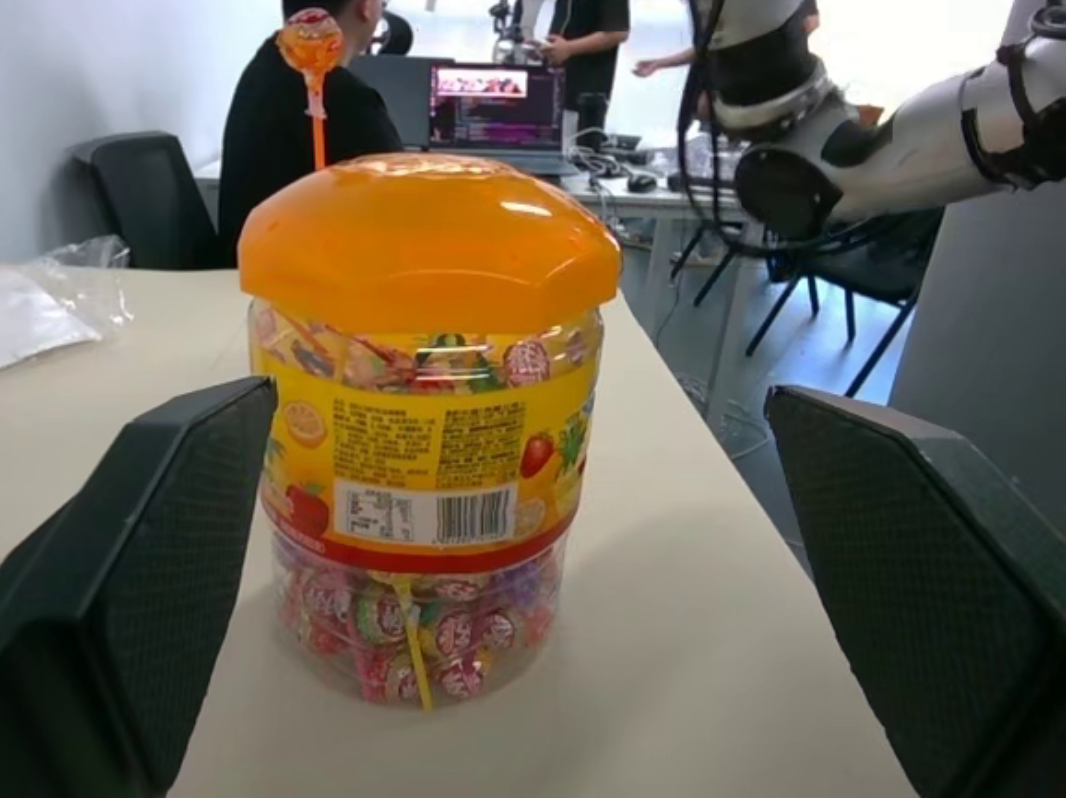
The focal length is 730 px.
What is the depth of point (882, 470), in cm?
7.4
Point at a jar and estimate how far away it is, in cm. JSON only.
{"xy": [428, 290], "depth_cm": 21.8}
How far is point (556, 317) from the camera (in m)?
0.227
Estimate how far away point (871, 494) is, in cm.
7.7
